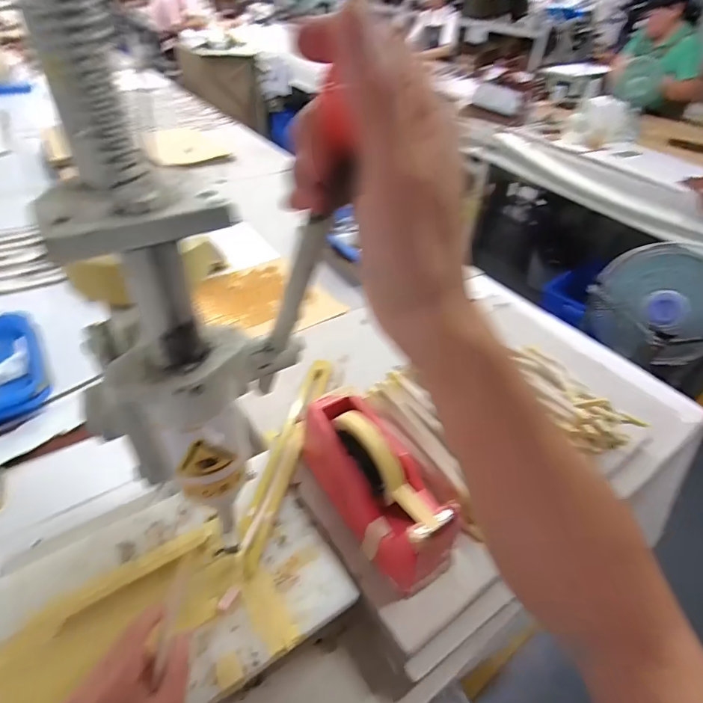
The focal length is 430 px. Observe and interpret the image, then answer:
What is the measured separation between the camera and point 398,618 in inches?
15.90

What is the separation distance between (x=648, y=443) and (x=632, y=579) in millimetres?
438

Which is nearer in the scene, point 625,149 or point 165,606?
point 165,606

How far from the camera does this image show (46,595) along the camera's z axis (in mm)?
389

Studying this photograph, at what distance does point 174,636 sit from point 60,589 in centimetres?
12.9

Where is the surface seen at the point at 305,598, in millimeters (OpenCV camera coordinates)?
(-44, 238, 411)

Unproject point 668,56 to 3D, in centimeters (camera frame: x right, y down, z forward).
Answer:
(139.2, -129.3, 187.6)

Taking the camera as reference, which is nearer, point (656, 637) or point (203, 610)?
point (656, 637)

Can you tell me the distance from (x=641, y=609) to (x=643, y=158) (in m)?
2.230

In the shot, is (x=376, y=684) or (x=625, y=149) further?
(x=625, y=149)

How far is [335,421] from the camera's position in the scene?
44.2 centimetres

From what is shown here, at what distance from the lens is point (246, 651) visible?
375 millimetres

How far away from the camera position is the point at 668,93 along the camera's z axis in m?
1.882

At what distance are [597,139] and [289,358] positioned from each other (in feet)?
6.422

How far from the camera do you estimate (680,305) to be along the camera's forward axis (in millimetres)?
1354

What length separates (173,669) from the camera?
340 mm

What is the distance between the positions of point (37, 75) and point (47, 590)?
7.725 ft

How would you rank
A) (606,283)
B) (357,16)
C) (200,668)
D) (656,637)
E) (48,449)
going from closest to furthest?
(357,16) → (656,637) → (200,668) → (48,449) → (606,283)

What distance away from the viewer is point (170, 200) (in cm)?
20.7

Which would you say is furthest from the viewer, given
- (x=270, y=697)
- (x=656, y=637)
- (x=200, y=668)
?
(x=270, y=697)

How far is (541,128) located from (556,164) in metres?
0.231

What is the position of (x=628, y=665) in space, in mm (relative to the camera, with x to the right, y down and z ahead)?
(146, 166, 226)

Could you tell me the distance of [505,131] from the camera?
1789mm
